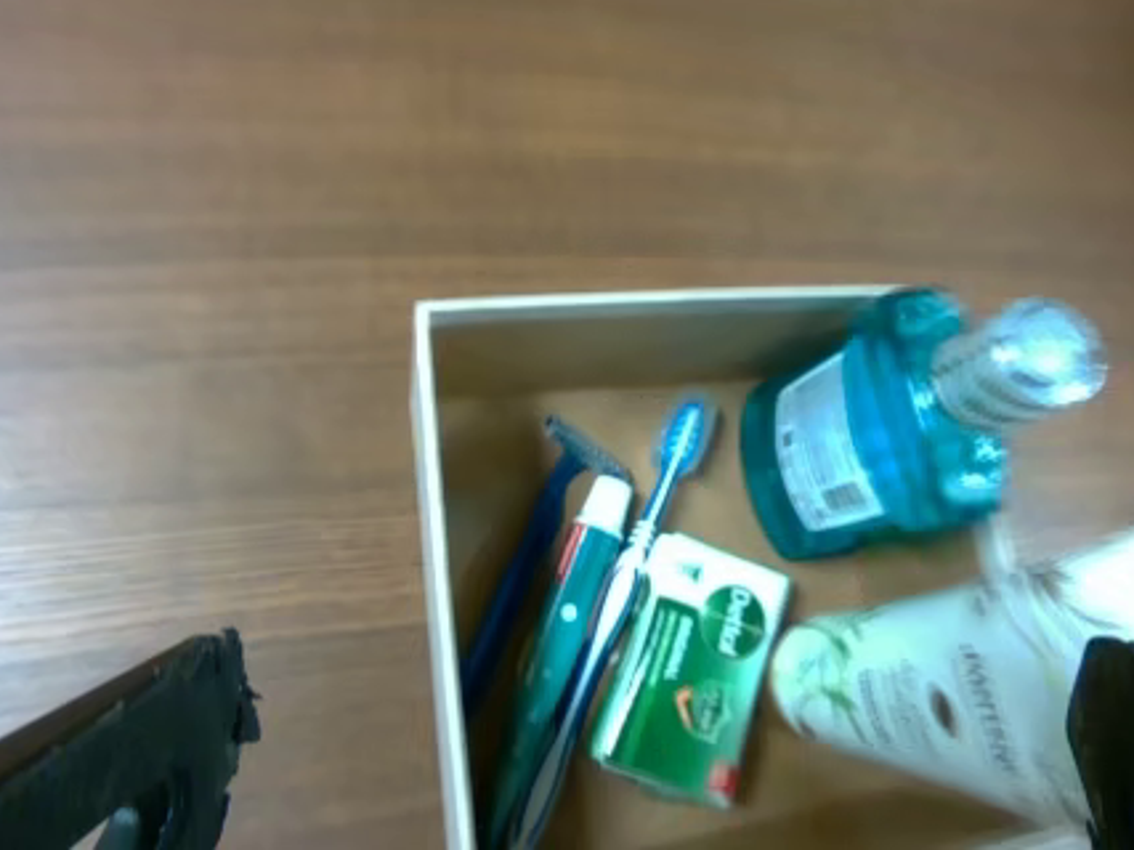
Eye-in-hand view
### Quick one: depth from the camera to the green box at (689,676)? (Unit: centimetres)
31.9 centimeters

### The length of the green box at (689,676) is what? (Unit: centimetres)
9.0 centimeters

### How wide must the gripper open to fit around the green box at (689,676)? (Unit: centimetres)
5.3 centimeters

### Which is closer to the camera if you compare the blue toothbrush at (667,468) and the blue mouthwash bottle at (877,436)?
the blue mouthwash bottle

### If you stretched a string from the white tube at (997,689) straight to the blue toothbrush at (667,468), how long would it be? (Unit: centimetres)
17.4 centimeters

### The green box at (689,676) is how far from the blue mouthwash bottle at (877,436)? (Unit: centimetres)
11.6 centimeters

